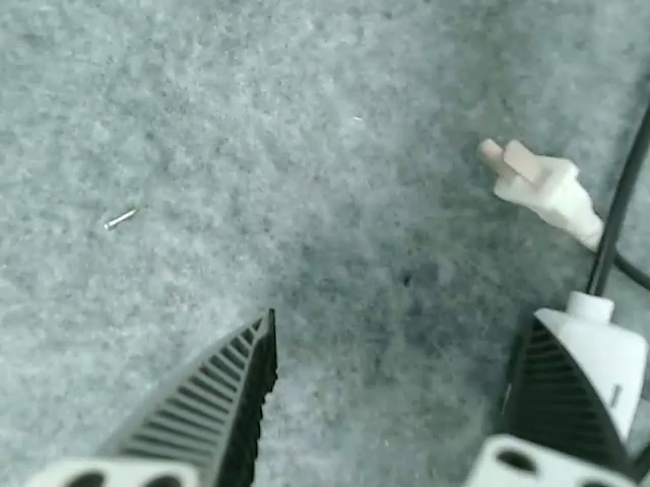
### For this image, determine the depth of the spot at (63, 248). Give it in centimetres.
Approx. 13.1 cm.

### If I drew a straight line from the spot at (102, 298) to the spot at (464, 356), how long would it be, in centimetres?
Approx. 11.2 cm.

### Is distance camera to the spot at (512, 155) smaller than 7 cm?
Nope.

